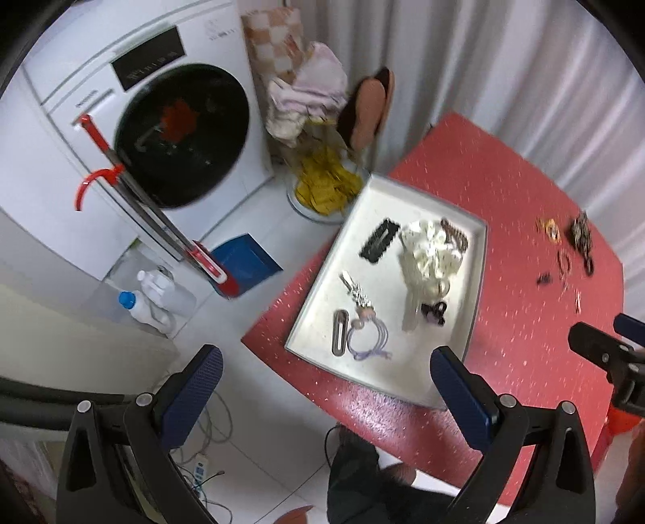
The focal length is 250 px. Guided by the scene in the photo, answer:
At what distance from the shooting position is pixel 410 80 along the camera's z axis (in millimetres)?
595

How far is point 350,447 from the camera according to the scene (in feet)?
2.13

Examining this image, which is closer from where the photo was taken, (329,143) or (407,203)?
(407,203)

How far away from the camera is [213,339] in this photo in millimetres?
867

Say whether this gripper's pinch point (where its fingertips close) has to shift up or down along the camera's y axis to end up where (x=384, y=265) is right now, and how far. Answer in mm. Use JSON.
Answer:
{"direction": "up", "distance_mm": 49}

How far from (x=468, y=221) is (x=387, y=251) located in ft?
0.51

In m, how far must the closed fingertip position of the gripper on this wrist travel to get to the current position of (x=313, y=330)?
0.18

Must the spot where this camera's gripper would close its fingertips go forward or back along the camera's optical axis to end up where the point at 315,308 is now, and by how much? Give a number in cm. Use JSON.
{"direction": "forward", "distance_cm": 19.1}

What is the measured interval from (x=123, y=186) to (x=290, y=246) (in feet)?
2.31

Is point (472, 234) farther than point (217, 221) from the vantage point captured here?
No

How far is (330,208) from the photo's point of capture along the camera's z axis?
1.04 metres

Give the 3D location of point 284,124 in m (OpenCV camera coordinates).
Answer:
(-0.114, -0.428, 0.606)

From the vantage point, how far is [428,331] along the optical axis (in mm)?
308

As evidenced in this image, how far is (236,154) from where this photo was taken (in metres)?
0.82

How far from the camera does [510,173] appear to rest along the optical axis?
0.44 m

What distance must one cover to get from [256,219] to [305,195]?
0.788 feet

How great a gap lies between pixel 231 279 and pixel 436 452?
0.73m

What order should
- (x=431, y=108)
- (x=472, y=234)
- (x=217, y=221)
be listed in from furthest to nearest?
1. (x=217, y=221)
2. (x=431, y=108)
3. (x=472, y=234)

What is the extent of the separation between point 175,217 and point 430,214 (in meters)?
0.83

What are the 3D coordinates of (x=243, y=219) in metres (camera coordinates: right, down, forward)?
(-0.362, -0.252, 1.050)

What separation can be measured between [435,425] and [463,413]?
25.7cm

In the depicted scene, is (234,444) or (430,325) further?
(234,444)

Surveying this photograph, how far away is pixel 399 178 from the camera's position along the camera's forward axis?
0.41 metres

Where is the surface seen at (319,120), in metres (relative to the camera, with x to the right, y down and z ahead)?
(-0.017, -0.457, 0.632)

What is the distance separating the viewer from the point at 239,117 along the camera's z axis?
27.72 inches

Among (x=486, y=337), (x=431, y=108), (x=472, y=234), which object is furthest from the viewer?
(x=431, y=108)

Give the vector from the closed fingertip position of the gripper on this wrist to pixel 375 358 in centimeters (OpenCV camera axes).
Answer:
(6.3, 6.8, 16.7)
